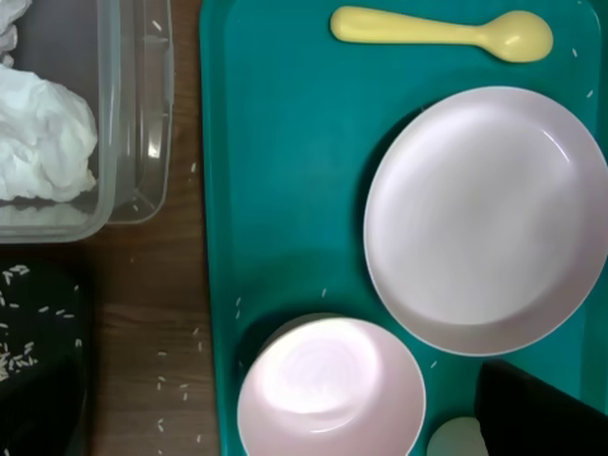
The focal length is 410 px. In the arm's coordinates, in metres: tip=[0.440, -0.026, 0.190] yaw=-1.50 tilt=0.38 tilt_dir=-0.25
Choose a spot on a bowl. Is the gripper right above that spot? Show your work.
Bowl: pixel (332, 400)
Going straight down, the gripper lands at: (244, 251)
Gap right in the picture ≈ 0.064 m
Gap up in the picture ≈ -0.110 m
Picture right, in the arm's axes = (cos(yaw), sin(yaw)) = (cos(-1.50), sin(-1.50)) = (0.071, -0.997)
Picture up, in the arm's axes = (-sin(yaw), cos(yaw)) = (0.997, 0.071)
Move = gap right * picture right + gap up * picture up = 0.064 * (0.071, -0.997) + (-0.110) * (0.997, 0.071) = (-0.105, -0.072) m
Target = tip + move = (0.440, -0.026) + (-0.105, -0.072) = (0.335, -0.098) m
Length of the move = sqrt((-0.105)^2 + (-0.072)^2) = 0.127 m
Lined up (within 0.02 m)? 0.127 >= 0.02, so no
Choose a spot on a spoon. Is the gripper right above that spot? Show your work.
Spoon: pixel (514, 37)
Going straight down, the gripper lands at: (244, 251)
Gap right in the picture ≈ 0.181 m
Gap up in the picture ≈ 0.149 m
Picture right, in the arm's axes = (cos(yaw), sin(yaw)) = (cos(-1.50), sin(-1.50)) = (0.071, -0.997)
Picture up, in the arm's axes = (-sin(yaw), cos(yaw)) = (0.997, 0.071)
Move = gap right * picture right + gap up * picture up = 0.181 * (0.071, -0.997) + 0.149 * (0.997, 0.071) = (0.161, -0.170) m
Target = tip + move = (0.440, -0.026) + (0.161, -0.170) = (0.601, -0.196) m
Length of the move = sqrt(0.161^2 + (-0.170)^2) = 0.234 m
Lined up (within 0.02 m)? 0.234 >= 0.02, so no
